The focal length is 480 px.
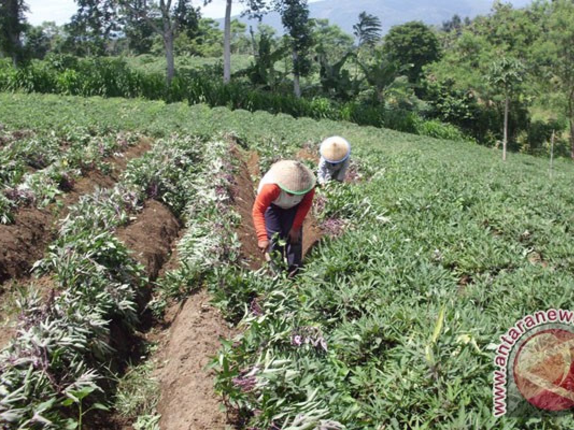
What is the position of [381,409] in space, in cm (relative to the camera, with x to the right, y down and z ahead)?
(52, 107, 262)

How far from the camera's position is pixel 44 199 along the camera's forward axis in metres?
6.21

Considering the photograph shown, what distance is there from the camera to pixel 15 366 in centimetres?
296

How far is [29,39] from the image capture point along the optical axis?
28.2 metres

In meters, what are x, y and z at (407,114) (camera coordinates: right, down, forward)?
(6.52, -5.46, 25.83)

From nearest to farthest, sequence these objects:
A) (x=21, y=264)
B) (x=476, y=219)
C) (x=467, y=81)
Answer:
(x=21, y=264), (x=476, y=219), (x=467, y=81)

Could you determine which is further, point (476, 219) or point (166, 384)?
point (476, 219)

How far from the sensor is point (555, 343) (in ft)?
7.25

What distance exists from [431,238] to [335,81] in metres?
22.3

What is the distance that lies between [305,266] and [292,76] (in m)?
26.5

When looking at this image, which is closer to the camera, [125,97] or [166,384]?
[166,384]

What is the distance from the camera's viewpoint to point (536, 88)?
1032 inches

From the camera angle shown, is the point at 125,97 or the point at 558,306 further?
the point at 125,97

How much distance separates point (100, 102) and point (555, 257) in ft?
62.1

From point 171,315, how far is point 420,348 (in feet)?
9.03

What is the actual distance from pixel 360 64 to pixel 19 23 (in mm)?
17399

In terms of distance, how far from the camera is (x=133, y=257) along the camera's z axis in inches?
208

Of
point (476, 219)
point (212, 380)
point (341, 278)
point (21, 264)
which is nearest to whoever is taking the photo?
point (212, 380)

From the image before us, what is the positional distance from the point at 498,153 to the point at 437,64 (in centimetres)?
1078

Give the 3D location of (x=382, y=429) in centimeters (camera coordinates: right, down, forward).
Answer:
(52, 116, 258)

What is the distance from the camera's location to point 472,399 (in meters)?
2.57

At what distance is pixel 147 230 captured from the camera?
241 inches

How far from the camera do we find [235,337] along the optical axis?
3.29m
